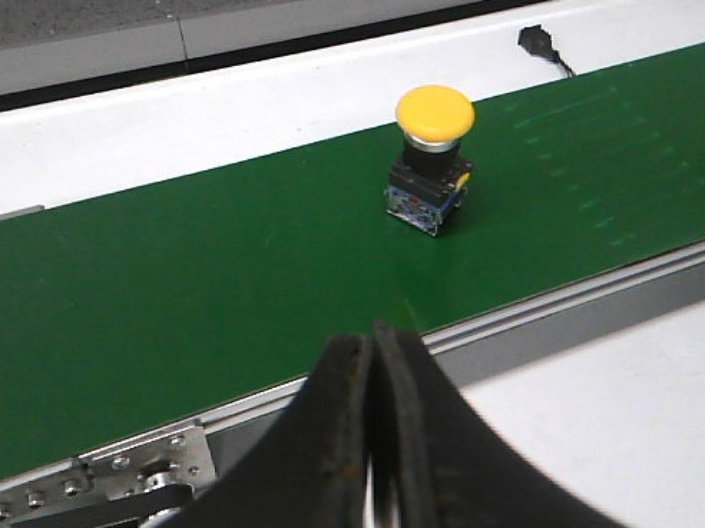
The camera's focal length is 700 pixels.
1. I need to know: is pixel (635,455) nearer the camera than pixel (90,452) is?
No.
2. What's the distance to pixel (224,9) from the camera position, in mm?
537
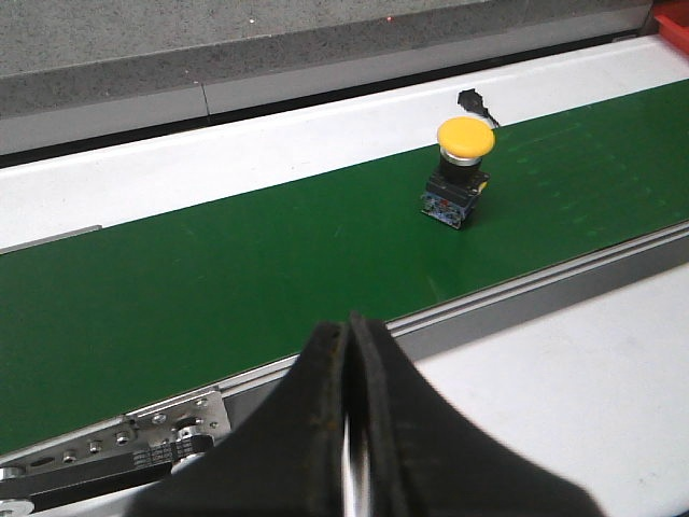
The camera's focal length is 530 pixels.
3. I need to know: is pixel (168,204) nearer the camera than pixel (98,379) is?
No.
4. What's the distance to pixel (671,115) from the camera position, in mm?
486
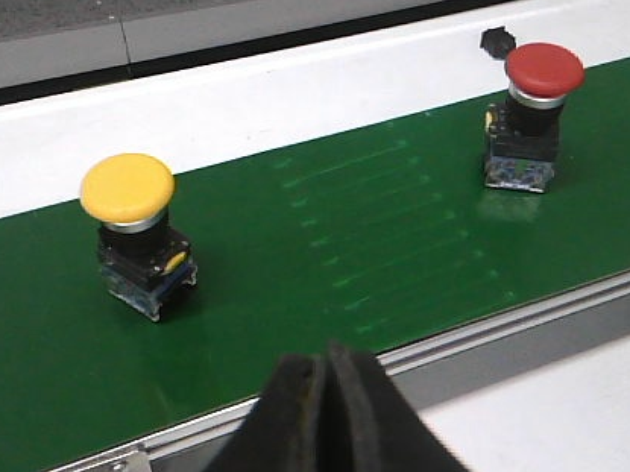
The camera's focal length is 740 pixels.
5. I need to know: is pixel (418,393) nearer the camera than pixel (88,383) is?
No.
6. What's the distance to pixel (96,205) from the camera position, in mm?
299
